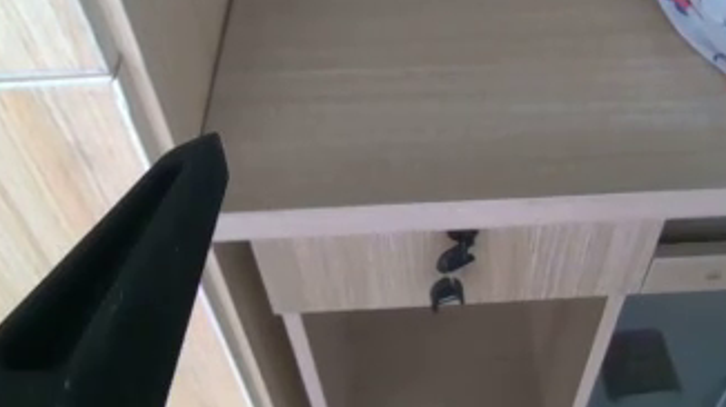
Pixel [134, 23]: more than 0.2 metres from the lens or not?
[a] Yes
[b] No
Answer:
a
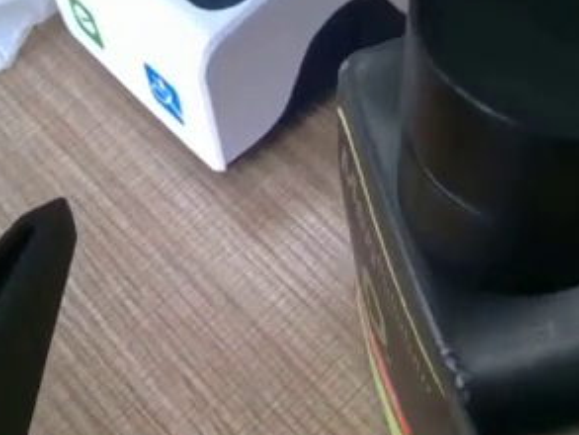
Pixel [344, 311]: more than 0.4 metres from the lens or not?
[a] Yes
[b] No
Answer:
b
